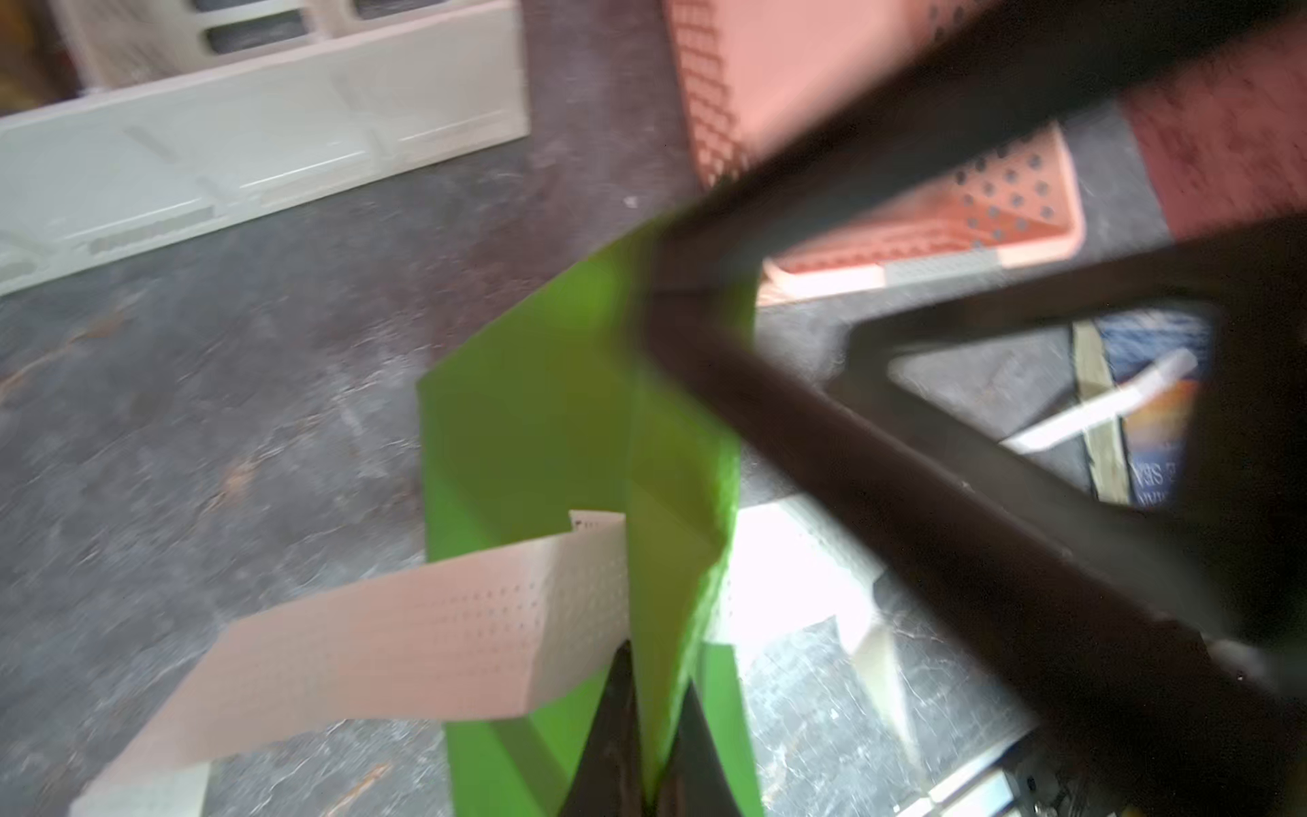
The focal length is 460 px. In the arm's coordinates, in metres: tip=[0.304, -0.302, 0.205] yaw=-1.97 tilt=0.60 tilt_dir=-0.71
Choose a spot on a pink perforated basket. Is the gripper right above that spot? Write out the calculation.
Pink perforated basket: pixel (773, 60)
Where the gripper would land: (584, 525)
Gap right in the picture ~ 0.130 m
Gap up in the picture ~ 0.301 m
Picture right, in the arm's axes = (cos(yaw), sin(yaw)) = (cos(-1.97), sin(-1.97)) = (-0.389, -0.921)
Picture up, in the arm's axes = (-sin(yaw), cos(yaw)) = (0.921, -0.389)
Move = gap right * picture right + gap up * picture up = 0.130 * (-0.389, -0.921) + 0.301 * (0.921, -0.389) = (0.227, -0.237) m
New position = tip + move = (0.304, -0.302) + (0.227, -0.237) = (0.531, -0.539) m
Distance to move = sqrt(0.227**2 + (-0.237)**2) = 0.328 m
Lined up (within 0.02 m)? 0.328 >= 0.02, so no
